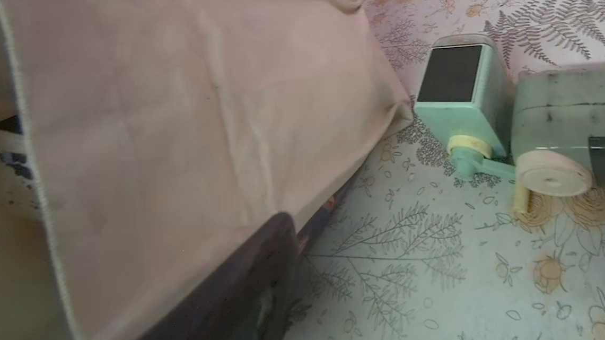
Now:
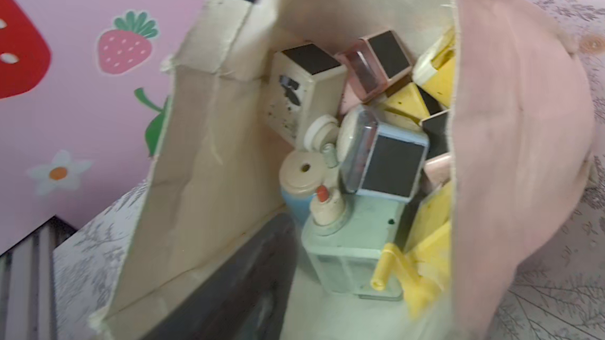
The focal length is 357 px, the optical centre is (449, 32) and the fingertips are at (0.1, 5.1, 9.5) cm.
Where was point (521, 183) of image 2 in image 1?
[246, 159]
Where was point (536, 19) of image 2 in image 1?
out of view
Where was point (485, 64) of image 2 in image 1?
[107, 58]
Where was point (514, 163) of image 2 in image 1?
[219, 143]
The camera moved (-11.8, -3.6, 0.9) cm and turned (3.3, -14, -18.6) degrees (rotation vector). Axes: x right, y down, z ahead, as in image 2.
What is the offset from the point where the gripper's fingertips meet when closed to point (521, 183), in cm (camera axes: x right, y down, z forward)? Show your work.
Match in image 1: (246, 159)
Lens distortion: small
Without the rotation = (246, 159) rotated by (-3.3, 14, 18.6) degrees = (317, 115)
Shift in x = 317 - 521 = -204 px
Pixels from centre = 317 - 449 = -132 px
Depth = (focal length * move right - pixels from centre * move ahead) / shift = (357 * (-11.8) - (-132) * 0.9) / (-204) = (-4212.6 - (-118.8)) / (-204) = -4093.8 / (-204) = 20.1 cm
Right of the camera: about 4.0 cm
Down from the camera: about 7.9 cm
Offset = (right, down, depth) - fingertips = (4.0, 7.9, 20.1) - (0.1, 5.1, 9.5) = (3.9, 2.8, 10.6) cm
If I closed now, would that point be between the fingertips? no
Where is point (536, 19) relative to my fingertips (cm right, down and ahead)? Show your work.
Match in image 1: out of view, so can't triangulate
Depth by eye: about 25.1 cm
Right of the camera = (x - centre x) * depth / focal length = (536 - 449) * 25.1 / 357 = 6.1 cm
Down from the camera = (y - centre y) * depth / focal length = (19 - 32) * 25.1 / 357 = -0.9 cm
Offset = (right, down, depth) - fingertips = (6.1, -0.9, 25.1) - (0.1, 5.1, 9.5) = (6.0, -6.0, 15.6) cm
If I closed now, would that point be between the fingertips? no
